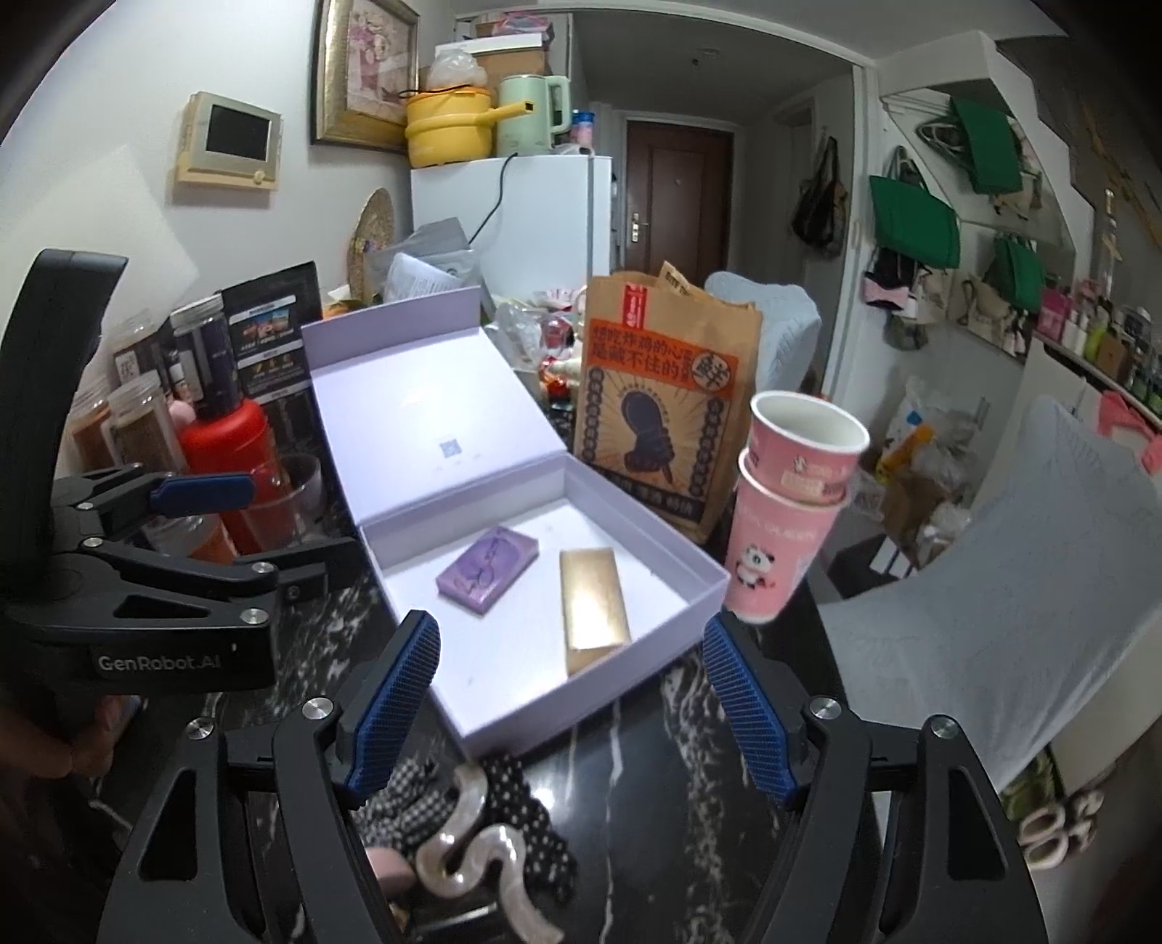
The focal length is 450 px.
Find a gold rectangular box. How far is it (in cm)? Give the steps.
Location: (594, 611)
Edge pixels: (562, 613), (624, 608)
Span in pixels = sqrt((624 - 562)**2 + (613 - 608)**2) = 62 px
True span ~ 4.4 cm
Distance from the camera = focal length * true span / span in pixels = 450 * 4.4 / 62 = 31.9 cm
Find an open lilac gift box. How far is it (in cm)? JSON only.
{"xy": [698, 567], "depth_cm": 33.7}
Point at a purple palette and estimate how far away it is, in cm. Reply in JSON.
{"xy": [489, 568], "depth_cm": 36.8}
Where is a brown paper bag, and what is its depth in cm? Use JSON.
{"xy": [661, 393], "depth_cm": 37.1}
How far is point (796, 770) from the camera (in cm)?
6.3
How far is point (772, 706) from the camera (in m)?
0.077
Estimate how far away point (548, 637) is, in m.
0.331
